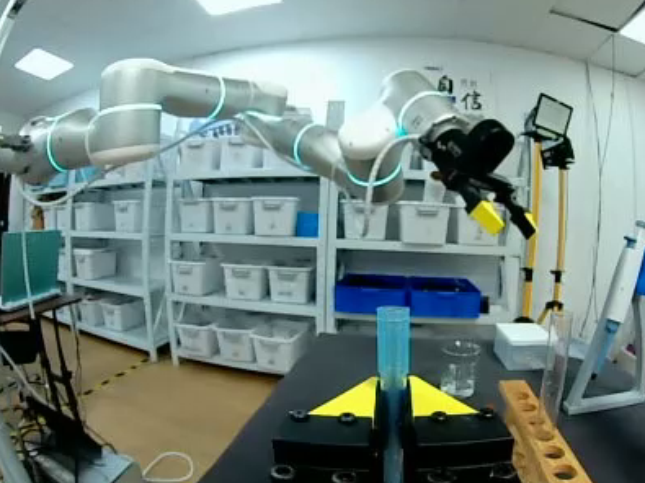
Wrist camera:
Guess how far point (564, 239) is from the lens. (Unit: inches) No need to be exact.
70 in.

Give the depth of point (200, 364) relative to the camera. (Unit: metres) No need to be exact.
2.36 m.

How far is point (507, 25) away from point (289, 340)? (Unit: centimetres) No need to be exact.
270 cm.

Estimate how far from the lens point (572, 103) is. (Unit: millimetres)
2074 mm.

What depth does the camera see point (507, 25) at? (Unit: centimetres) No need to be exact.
191 cm.

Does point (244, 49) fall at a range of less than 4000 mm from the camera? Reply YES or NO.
YES.

